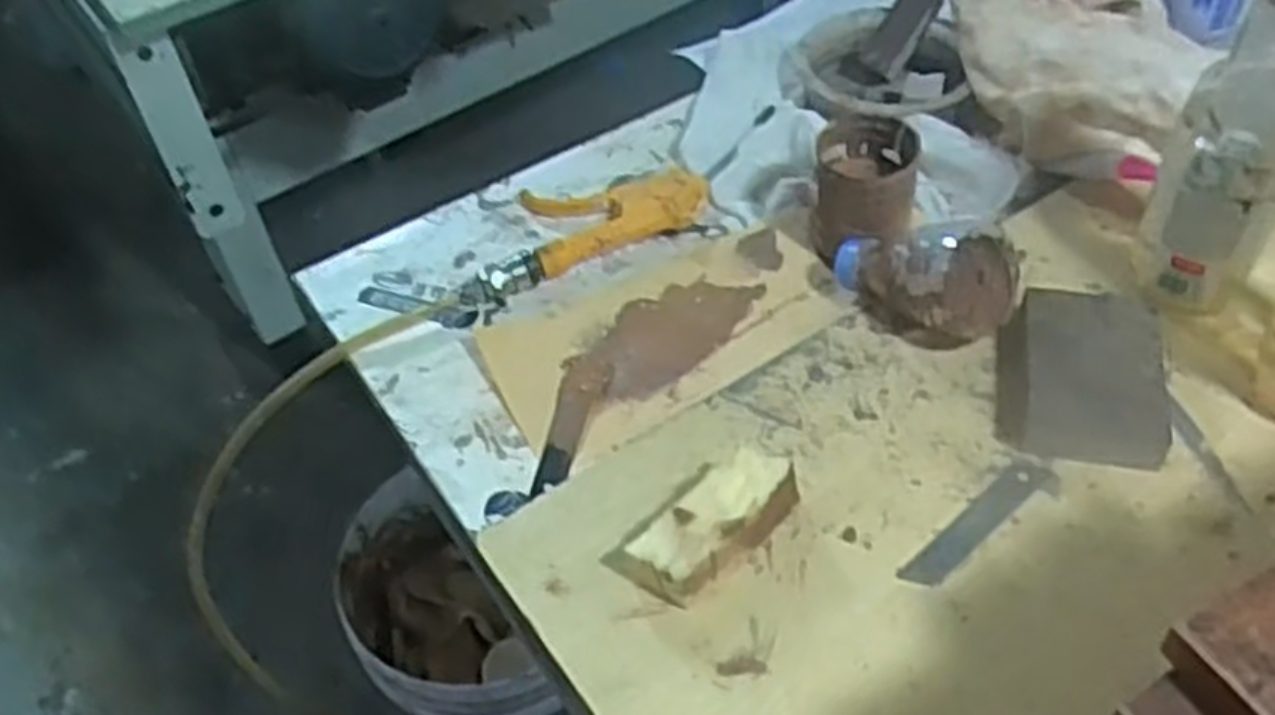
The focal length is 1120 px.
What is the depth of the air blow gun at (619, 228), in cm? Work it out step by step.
Opposite edges: (453, 294), (708, 189)
True size ~ 17.9 cm
Size in the image = sqrt((708 - 453)**2 + (294 - 189)**2) = 276 px
Distance = focal length * true size / size in the image = 1120 * 17.9 / 276 = 72.6 cm
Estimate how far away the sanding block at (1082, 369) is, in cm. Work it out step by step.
Opposite edges: (1082, 292), (1082, 461)
True size ~ 9.0 cm
Size in the image = 461 - 292 = 169 px
Distance = focal length * true size / size in the image = 1120 * 9.0 / 169 = 59.6 cm
